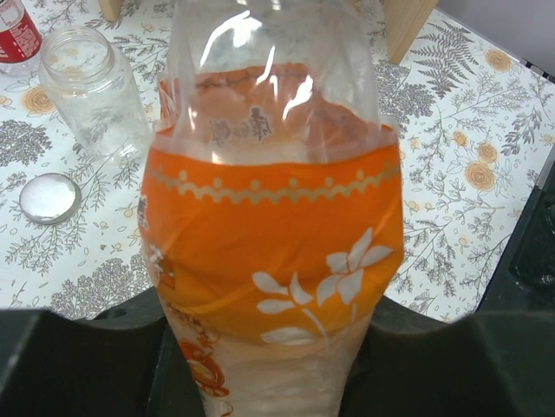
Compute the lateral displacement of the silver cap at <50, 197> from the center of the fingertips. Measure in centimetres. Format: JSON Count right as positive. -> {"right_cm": -21.9}
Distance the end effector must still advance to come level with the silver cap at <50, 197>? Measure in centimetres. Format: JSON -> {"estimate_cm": 14.2}
